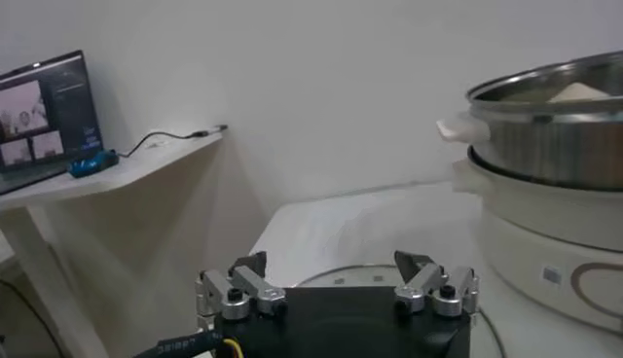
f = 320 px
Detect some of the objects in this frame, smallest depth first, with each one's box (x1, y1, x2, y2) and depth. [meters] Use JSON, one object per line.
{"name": "white electric steamer pot", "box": [437, 53, 623, 333], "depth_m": 0.273}
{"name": "blue computer mouse", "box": [68, 150, 120, 178], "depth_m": 0.552}
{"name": "laptop", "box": [0, 51, 103, 195], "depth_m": 0.782}

